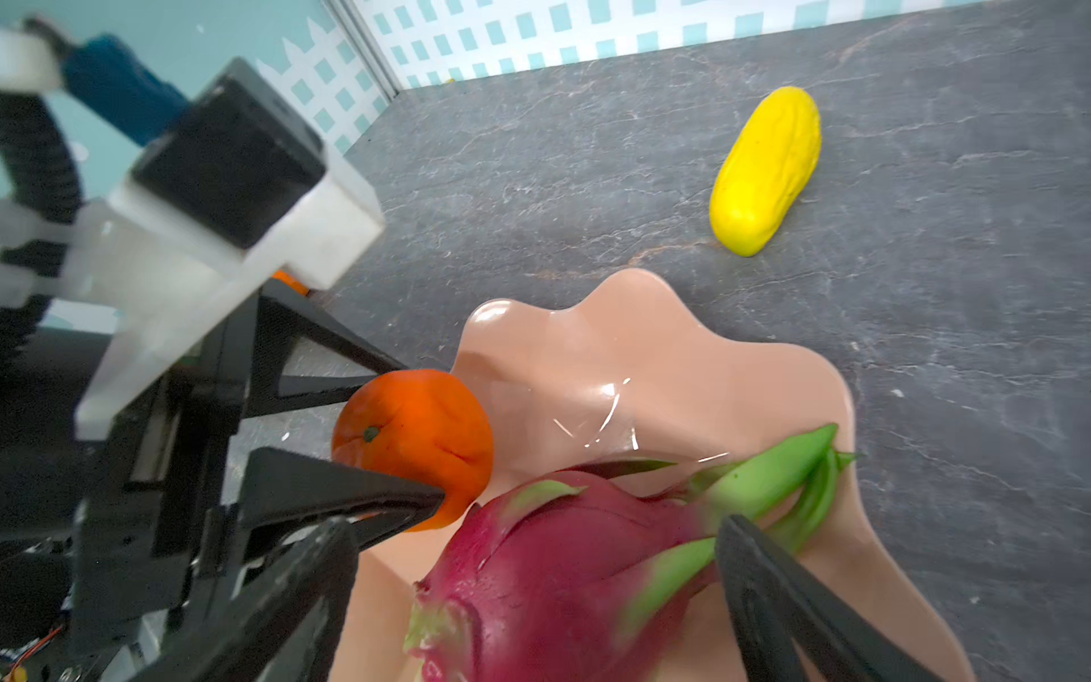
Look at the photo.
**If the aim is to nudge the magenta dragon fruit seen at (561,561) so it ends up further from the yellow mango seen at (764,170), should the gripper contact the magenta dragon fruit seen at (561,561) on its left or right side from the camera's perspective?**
right

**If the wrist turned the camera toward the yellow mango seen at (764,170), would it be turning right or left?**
right

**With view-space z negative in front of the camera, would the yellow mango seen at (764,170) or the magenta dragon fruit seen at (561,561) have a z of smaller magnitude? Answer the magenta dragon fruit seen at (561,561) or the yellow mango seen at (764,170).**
the magenta dragon fruit

